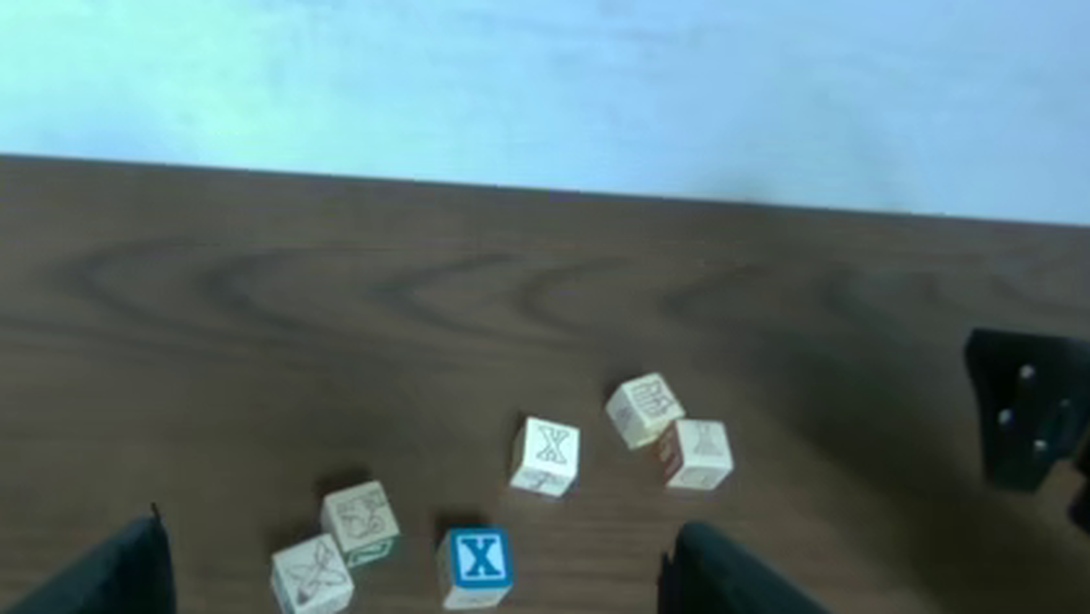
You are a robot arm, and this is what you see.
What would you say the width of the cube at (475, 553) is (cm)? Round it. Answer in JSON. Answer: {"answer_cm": 4}
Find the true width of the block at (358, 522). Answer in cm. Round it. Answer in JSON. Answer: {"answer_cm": 3}
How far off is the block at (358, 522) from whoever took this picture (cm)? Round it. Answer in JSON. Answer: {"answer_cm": 42}
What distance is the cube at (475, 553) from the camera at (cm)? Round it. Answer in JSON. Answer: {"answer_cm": 42}
